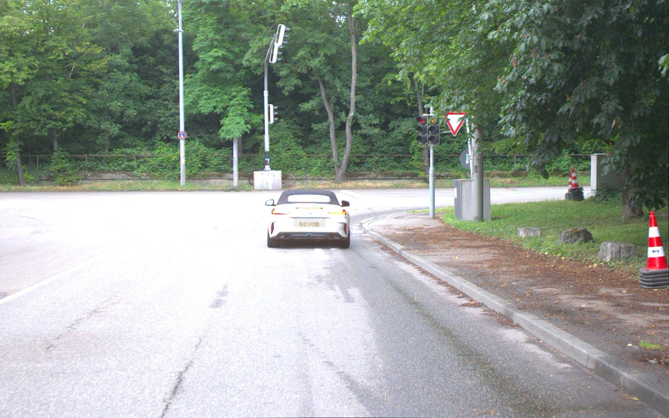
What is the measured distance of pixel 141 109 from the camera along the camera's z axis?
205 ft

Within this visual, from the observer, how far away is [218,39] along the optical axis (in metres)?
61.4

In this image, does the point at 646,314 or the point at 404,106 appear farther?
the point at 404,106

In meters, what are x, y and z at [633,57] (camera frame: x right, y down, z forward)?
(4.29, -2.08, 17.01)

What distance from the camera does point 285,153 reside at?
62804mm

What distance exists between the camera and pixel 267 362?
1033 centimetres

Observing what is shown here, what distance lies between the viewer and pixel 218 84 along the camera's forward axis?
6273 cm

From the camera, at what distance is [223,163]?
206 ft

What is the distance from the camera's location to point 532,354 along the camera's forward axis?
34.9 feet

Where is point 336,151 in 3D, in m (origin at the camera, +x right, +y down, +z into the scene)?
(0.24, -2.79, 62.94)

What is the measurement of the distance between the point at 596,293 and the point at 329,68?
46533 millimetres

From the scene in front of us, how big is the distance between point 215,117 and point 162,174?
464 centimetres

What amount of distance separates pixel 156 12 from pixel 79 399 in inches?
2204

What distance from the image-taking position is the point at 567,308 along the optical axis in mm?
13372

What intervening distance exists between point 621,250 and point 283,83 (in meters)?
48.2

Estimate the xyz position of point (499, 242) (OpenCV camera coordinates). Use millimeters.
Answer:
(3627, 820, 25837)

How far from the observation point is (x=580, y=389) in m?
9.05

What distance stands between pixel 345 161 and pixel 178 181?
343 inches

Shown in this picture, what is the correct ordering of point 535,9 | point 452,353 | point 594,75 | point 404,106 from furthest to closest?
point 404,106 > point 594,75 > point 535,9 > point 452,353

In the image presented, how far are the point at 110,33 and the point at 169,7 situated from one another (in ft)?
12.5

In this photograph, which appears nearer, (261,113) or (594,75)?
(594,75)

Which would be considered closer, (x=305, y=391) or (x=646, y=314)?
(x=305, y=391)

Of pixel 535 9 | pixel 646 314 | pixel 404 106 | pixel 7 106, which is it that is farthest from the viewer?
pixel 404 106
